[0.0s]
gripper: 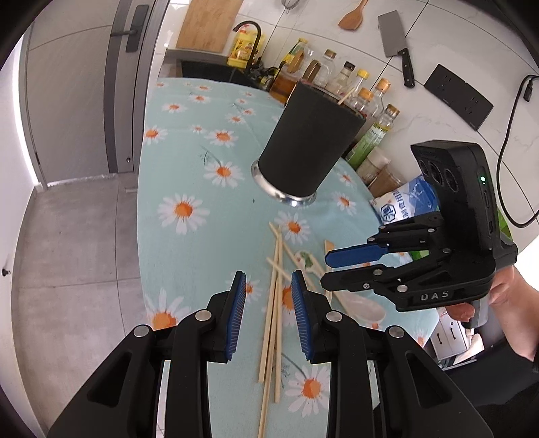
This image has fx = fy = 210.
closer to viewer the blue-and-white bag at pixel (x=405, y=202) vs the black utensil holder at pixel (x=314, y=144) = the black utensil holder
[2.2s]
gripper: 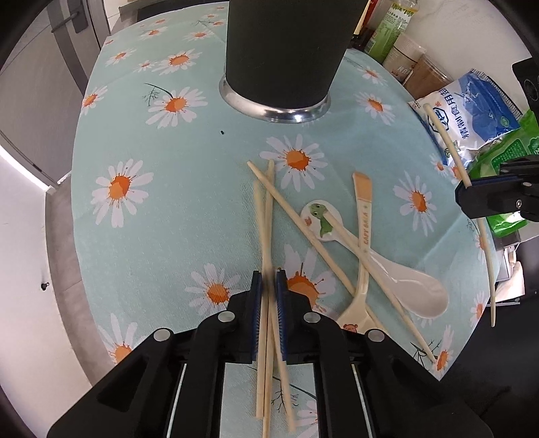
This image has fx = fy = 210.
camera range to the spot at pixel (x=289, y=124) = 17.4cm
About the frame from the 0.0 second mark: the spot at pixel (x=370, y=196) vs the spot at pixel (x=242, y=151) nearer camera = the spot at pixel (x=242, y=151)
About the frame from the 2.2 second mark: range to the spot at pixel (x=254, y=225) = 14.3cm
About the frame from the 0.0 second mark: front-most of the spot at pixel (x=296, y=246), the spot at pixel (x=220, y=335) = the spot at pixel (x=220, y=335)
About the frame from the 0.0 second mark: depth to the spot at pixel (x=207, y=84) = 54.4cm
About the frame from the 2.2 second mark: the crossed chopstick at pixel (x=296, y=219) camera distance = 14.5cm
